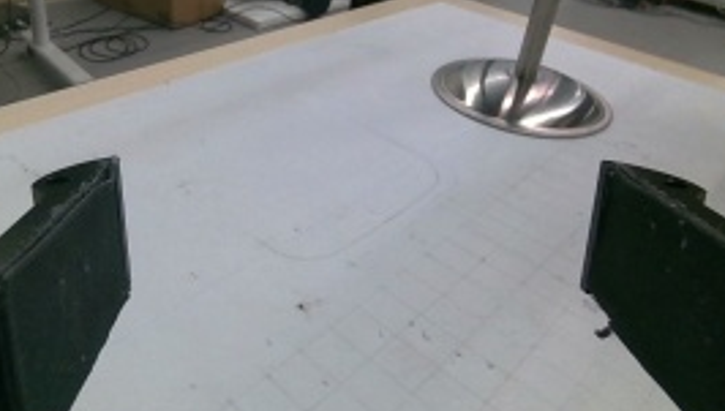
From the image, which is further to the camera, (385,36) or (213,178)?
(385,36)

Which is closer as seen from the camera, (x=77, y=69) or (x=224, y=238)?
(x=224, y=238)

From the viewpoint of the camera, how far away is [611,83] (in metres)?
0.568

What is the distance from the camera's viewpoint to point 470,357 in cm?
27.8

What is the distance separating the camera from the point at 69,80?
1.629 metres

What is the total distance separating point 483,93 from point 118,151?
29.6 cm

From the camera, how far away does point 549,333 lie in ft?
0.977

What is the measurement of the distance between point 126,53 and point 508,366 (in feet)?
6.608

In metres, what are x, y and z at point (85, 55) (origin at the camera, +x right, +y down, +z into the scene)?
(-0.950, -0.514, 1.910)

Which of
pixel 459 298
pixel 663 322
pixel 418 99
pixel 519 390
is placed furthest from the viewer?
pixel 418 99

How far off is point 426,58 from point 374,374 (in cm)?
37.5

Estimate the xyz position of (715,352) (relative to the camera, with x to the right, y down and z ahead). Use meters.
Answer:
(0.042, 0.017, 0.077)

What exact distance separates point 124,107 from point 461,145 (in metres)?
0.250

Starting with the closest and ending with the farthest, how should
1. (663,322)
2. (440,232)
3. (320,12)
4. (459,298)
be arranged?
1. (663,322)
2. (459,298)
3. (440,232)
4. (320,12)

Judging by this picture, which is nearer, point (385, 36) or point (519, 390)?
point (519, 390)

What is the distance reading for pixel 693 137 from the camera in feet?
1.624

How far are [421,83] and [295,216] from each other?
226 millimetres

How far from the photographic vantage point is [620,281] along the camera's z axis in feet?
0.319

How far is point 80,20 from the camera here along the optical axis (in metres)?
2.179

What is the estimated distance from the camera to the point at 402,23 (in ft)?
2.105

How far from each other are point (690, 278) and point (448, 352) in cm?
20.6

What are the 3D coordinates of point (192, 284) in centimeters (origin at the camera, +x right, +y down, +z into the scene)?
(-8.4, 3.9, 28.8)

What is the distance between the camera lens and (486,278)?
0.322 metres
